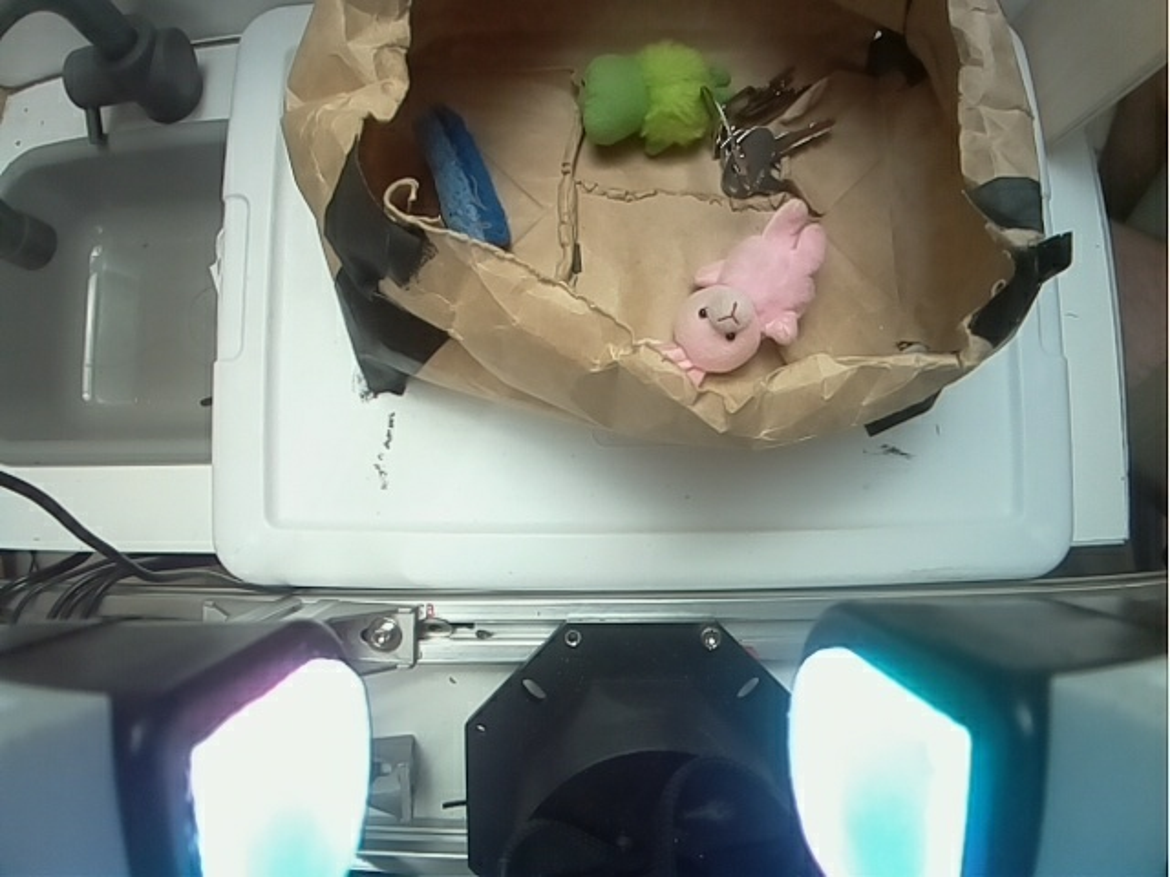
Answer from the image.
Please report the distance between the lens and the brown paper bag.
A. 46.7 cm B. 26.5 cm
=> B
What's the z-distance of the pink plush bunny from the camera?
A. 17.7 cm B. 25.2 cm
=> B
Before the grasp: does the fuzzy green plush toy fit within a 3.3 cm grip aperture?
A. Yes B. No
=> B
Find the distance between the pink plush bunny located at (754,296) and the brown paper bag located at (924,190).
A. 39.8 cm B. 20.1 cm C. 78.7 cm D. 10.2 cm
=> D
